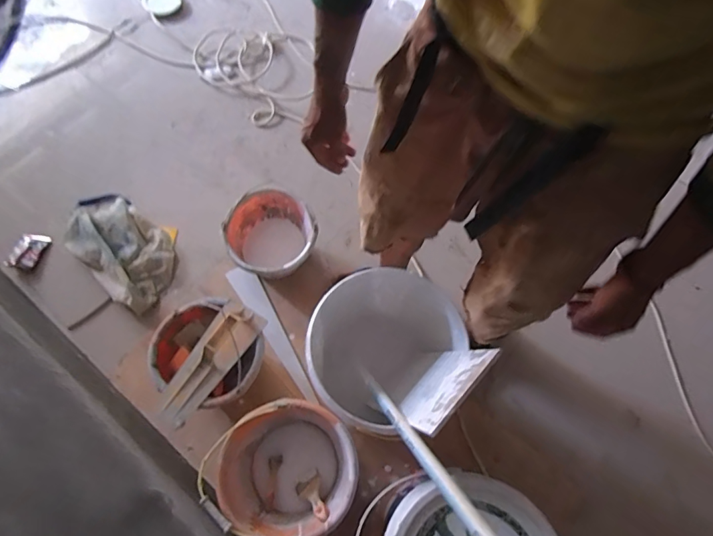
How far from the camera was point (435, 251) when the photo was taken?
1.277 m

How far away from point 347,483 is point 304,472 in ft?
0.517

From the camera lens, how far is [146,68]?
1.492m

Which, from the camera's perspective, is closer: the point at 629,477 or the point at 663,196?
the point at 663,196

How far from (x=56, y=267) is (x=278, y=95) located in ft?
2.861

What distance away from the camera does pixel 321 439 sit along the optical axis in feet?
3.487

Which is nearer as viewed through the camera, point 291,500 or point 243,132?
point 291,500

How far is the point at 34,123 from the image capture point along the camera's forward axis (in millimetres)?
1415

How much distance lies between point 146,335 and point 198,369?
283 millimetres

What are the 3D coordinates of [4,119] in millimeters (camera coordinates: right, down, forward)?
(-1173, -496, 1435)

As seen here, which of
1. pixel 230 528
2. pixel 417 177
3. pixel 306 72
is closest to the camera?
pixel 417 177

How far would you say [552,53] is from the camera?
0.323 meters

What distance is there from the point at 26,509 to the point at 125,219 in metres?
0.898

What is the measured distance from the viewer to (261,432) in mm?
1026

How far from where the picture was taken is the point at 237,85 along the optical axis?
57.24 inches

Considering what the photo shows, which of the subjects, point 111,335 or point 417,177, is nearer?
point 417,177

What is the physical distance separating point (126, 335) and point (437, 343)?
82.6cm

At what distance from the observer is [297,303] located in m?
1.219

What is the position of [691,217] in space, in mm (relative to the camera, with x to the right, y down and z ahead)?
(346, -53, 443)

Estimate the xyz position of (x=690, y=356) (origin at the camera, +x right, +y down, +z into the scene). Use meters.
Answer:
(1.212, 0.320, 1.558)

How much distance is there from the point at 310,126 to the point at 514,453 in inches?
37.48

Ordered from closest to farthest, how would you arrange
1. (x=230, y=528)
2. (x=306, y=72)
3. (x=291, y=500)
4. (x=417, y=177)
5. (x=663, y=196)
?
1. (x=663, y=196)
2. (x=417, y=177)
3. (x=230, y=528)
4. (x=291, y=500)
5. (x=306, y=72)

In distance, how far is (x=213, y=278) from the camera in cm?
124.2
